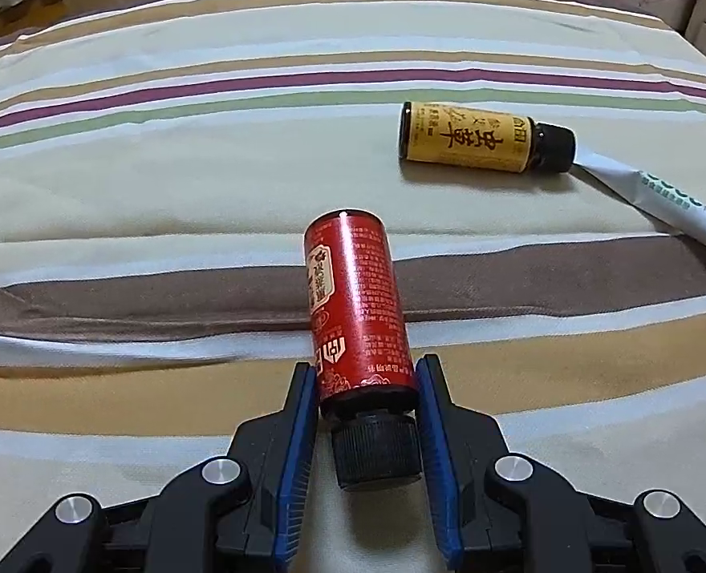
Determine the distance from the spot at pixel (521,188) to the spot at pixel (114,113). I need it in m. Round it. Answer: Roughly 0.19 m.
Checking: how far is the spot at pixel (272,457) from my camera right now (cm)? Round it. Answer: Roughly 9 cm.
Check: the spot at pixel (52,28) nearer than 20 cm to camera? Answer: Nope.
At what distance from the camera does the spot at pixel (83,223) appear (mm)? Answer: Roughly 170 mm.
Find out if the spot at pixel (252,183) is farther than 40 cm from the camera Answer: Nope.
